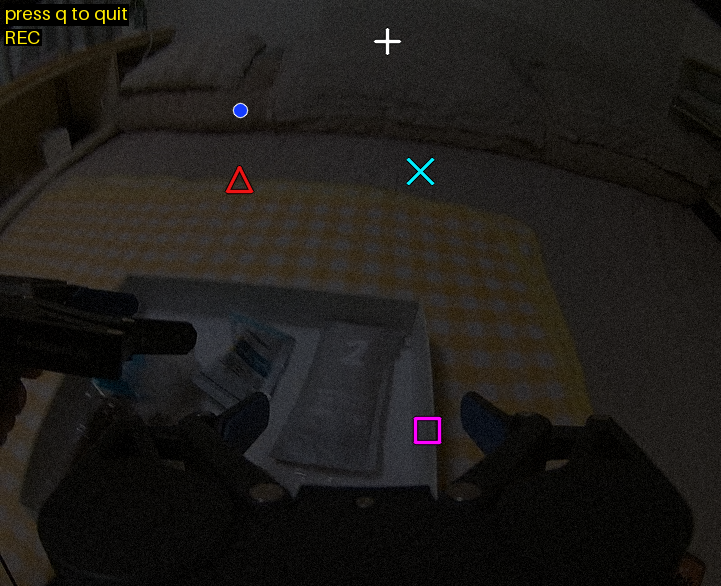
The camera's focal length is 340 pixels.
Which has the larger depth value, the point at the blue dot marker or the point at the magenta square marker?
the point at the blue dot marker
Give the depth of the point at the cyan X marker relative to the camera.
~0.608 meters
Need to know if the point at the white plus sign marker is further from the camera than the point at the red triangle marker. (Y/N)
Y
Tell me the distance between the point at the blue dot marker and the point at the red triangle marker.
~0.307 meters
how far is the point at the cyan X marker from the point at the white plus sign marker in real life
~0.513 meters
